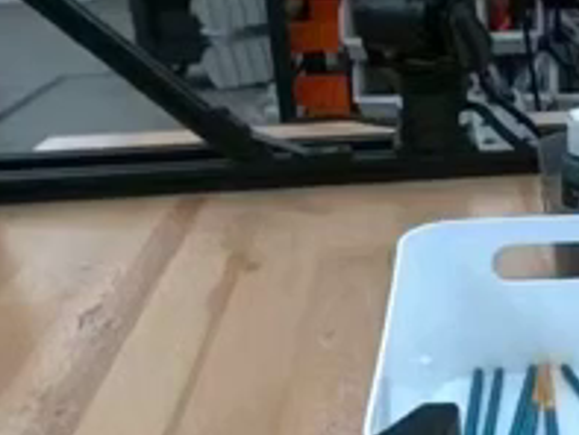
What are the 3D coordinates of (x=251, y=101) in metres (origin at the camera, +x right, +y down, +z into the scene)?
(-0.092, -0.337, 2.933)

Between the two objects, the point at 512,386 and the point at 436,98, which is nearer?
the point at 512,386

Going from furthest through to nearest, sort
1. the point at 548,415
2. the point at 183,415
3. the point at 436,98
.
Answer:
the point at 436,98, the point at 183,415, the point at 548,415

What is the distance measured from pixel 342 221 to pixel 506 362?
0.257 metres

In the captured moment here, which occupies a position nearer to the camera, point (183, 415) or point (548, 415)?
point (548, 415)

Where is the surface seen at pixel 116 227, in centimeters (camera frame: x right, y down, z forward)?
(-11.4, 0.8, 72.2)

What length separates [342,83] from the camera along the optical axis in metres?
2.778

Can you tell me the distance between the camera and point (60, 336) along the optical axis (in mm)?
568

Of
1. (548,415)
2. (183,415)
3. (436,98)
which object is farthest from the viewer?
(436,98)

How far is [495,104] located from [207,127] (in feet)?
0.734

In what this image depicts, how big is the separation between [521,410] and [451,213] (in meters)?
0.283

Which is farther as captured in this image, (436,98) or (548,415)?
(436,98)

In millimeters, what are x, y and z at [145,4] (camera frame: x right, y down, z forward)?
(-477, -757, 3702)

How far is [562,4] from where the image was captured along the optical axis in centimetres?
231.5

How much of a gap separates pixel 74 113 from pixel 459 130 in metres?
3.349

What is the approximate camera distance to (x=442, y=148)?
748 millimetres

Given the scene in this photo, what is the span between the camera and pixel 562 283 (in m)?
0.430

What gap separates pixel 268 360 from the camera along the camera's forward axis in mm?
509

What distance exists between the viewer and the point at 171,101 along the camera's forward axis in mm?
759

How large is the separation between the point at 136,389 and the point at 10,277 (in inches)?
7.45

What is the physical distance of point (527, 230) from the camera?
0.427 meters

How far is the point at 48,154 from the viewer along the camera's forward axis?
2.732 ft

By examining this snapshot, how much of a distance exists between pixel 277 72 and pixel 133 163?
6.718 feet
